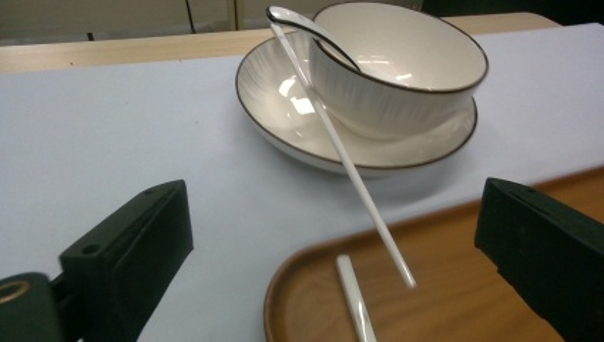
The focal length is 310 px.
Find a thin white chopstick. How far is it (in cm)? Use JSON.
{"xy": [358, 308], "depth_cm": 14.6}
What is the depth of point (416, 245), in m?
0.176
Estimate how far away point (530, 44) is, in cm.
39.2
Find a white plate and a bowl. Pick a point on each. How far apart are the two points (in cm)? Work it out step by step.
White plate: at (271, 94), depth ≈ 25.6 cm
Bowl: at (422, 60), depth ≈ 23.6 cm
Offset across the image ≈ 11.9 cm
Depth offset = 25.6 - 23.6 = 2.0 cm
Distance = √(offset across the image² + depth offset²) = √(11.9² + 2.0²) = 12.1 cm
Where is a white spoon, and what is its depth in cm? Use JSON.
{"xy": [282, 16], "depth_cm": 16.7}
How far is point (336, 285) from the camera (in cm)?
15.6
